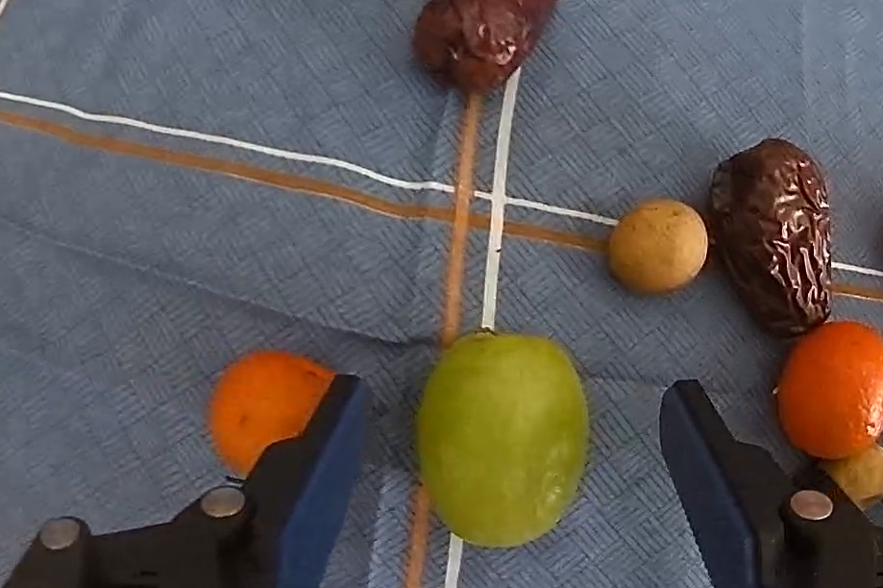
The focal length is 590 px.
Question: Would the small tan round fruit at (x=657, y=246) have to move rightward in the picture to reach its centre?
Answer: No

Question: To get the small tan round fruit at (x=657, y=246) sliding toward the green fruit at (x=502, y=406), which side of it do I hit, right or left, camera view?
Answer: Right

Question: Turn the picture a quarter turn clockwise: would the green fruit at (x=502, y=406) be below or above the wrinkled dark brown fruit at (x=770, y=208)?
Answer: Above

Question: Seen through the front of a slide of this image, which side holds the wrinkled dark brown fruit at (x=770, y=208), right or left?
Answer: Right

